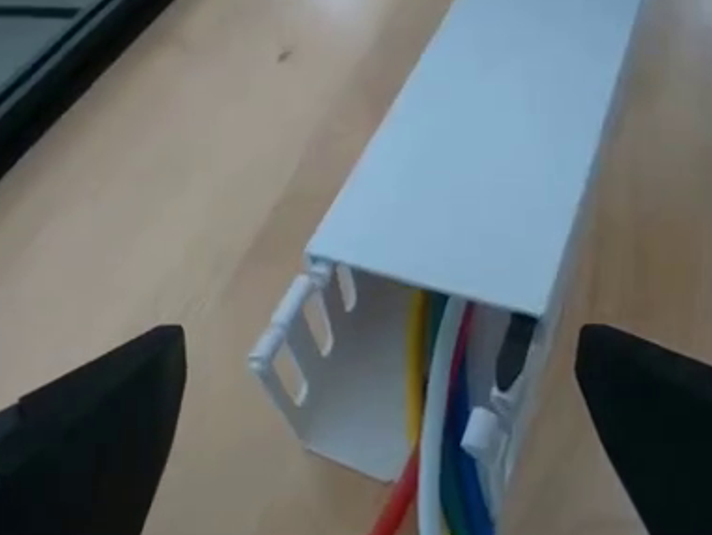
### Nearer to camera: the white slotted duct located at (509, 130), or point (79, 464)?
point (79, 464)

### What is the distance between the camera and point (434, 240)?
11.6 cm

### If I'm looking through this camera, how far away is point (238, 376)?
16.6 cm

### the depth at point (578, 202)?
11.7 cm

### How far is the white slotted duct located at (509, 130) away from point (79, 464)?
10.3 cm

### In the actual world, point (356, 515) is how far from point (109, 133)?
18.7 cm

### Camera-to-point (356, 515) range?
13.9 cm

